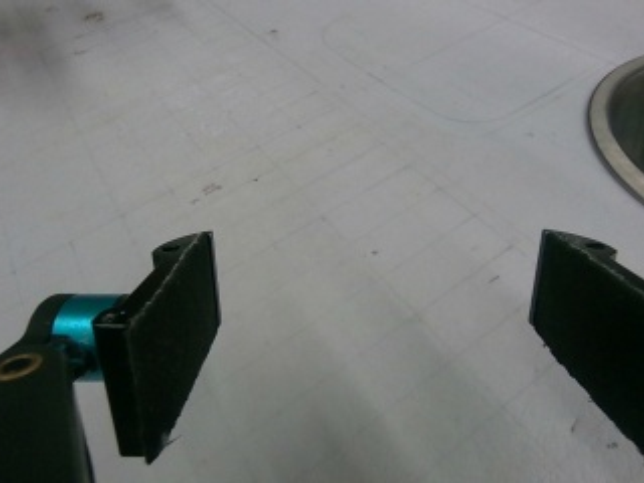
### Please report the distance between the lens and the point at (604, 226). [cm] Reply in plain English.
From the lens, the point at (604, 226) is about 16.4 centimeters away.

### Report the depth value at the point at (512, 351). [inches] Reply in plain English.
From where the picture was taken, the point at (512, 351) is about 5.5 inches away.

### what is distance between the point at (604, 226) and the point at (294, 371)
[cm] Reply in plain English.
In the real scene, the point at (604, 226) and the point at (294, 371) are separated by 12.8 centimeters, point to point.

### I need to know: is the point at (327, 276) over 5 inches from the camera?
yes

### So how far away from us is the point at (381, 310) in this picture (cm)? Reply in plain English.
The point at (381, 310) lies at roughly 15.4 centimeters from the camera.

